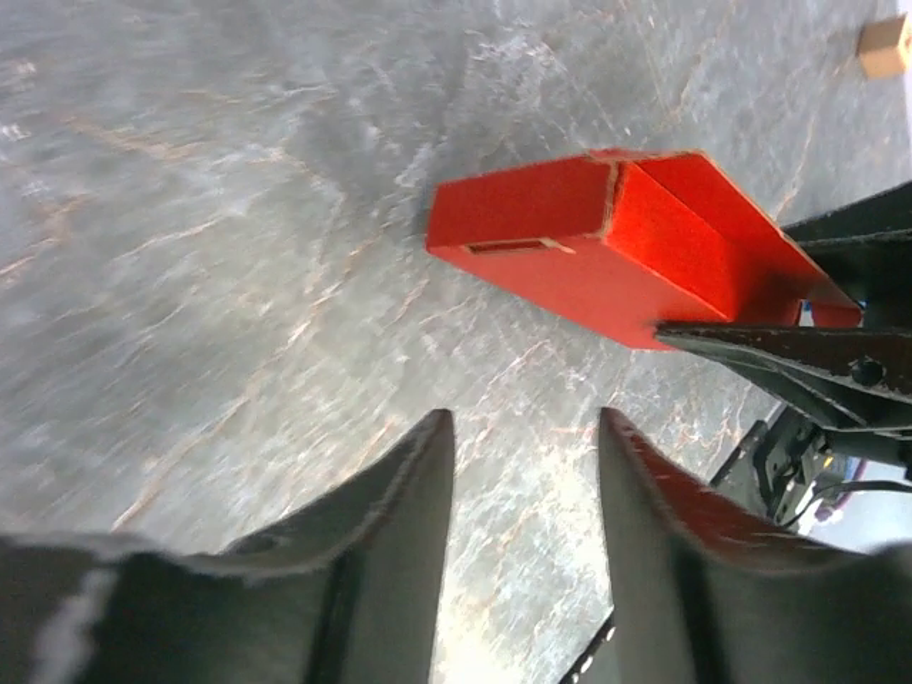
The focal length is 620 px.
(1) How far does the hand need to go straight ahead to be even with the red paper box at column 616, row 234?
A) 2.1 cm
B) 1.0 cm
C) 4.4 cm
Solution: C
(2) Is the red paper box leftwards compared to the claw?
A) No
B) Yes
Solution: A
